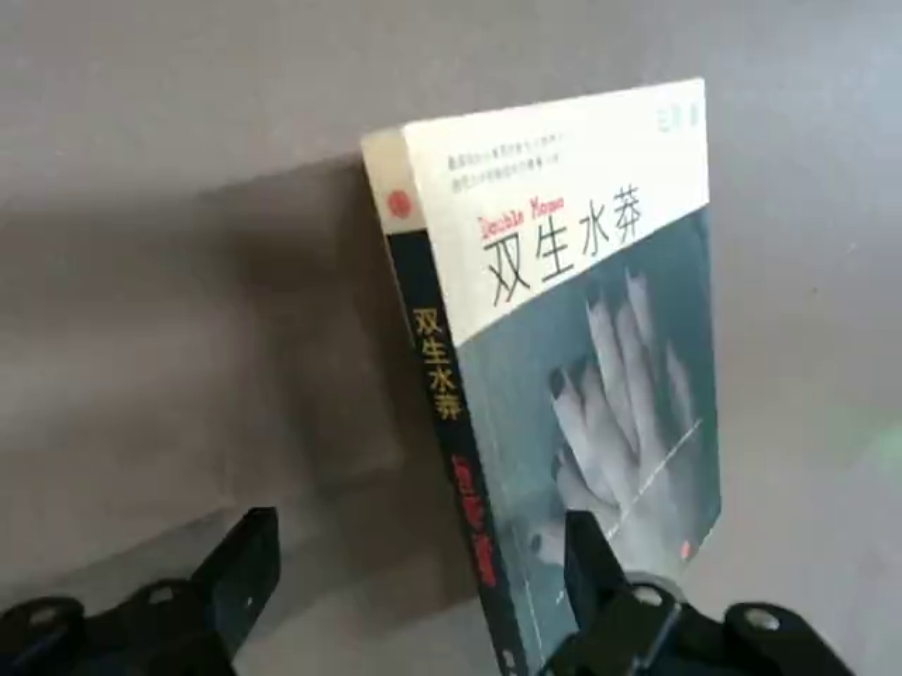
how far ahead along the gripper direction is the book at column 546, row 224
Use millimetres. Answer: To be level with the book at column 546, row 224, the gripper must still advance 8 millimetres.
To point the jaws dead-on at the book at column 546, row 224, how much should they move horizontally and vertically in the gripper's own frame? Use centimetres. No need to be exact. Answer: The in-plane displacement from the gripper axis to the book at column 546, row 224 amounts to 3 centimetres right and 8 centimetres up.
